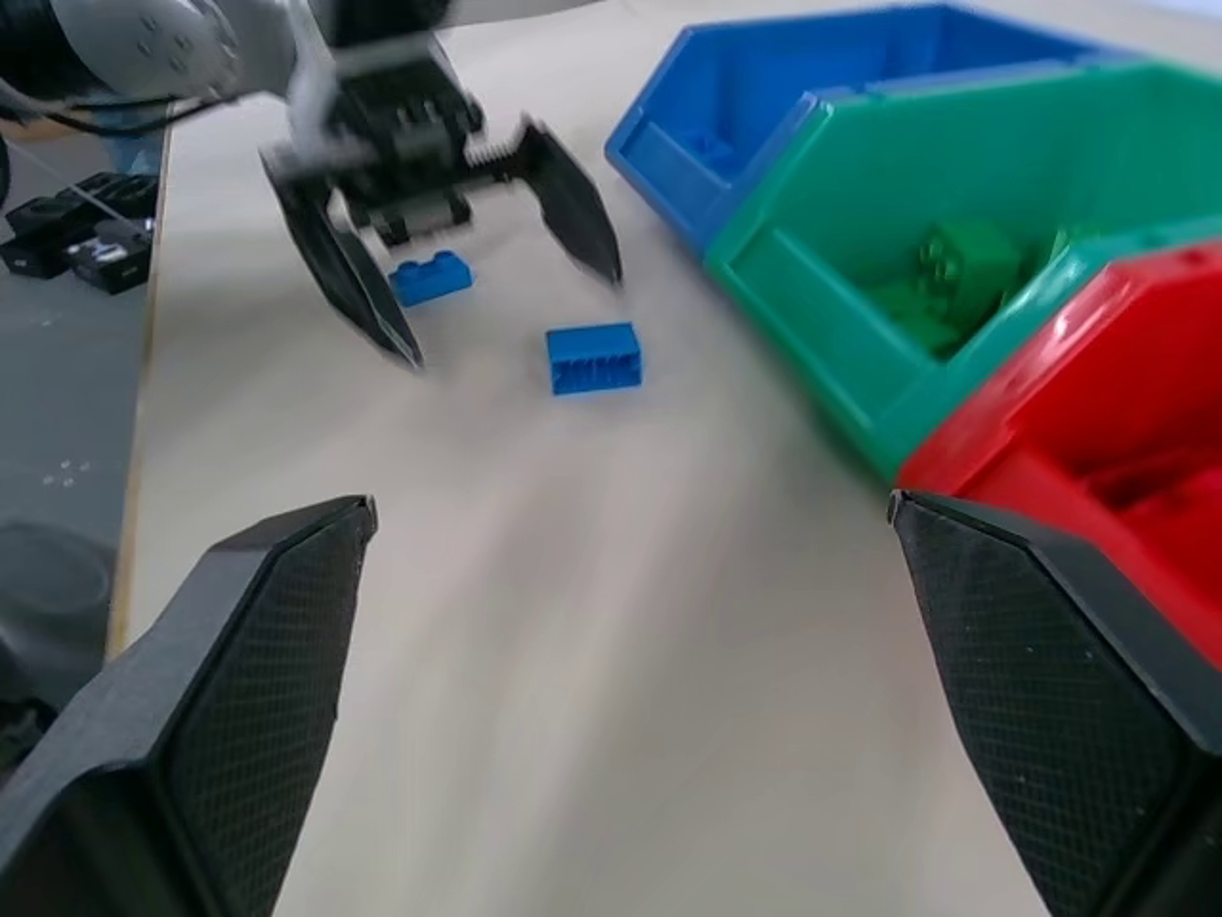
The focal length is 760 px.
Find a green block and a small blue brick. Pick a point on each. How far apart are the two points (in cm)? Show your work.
Green block: pixel (791, 256), depth ≈ 23.9 cm
Small blue brick: pixel (596, 358), depth ≈ 25.6 cm
Gap in the image plane ≈ 6.9 cm
Depth gap = 25.6 − 23.9 = 1.7 cm
Straight-line distance = √(gap in the image plane² + depth gap²) = √(6.9² + 1.7²) = 7.1 cm
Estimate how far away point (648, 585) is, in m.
0.201
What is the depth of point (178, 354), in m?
0.292
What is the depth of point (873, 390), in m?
0.203
